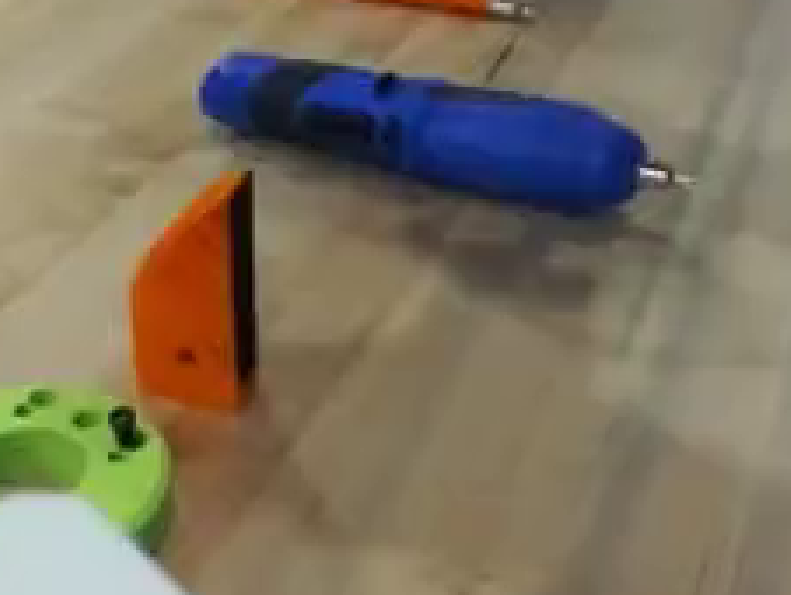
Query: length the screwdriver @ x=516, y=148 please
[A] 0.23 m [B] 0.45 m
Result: [A] 0.23 m
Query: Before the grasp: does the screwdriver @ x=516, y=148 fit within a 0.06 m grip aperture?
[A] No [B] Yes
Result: [B] Yes
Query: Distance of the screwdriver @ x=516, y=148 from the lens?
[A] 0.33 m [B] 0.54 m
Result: [B] 0.54 m
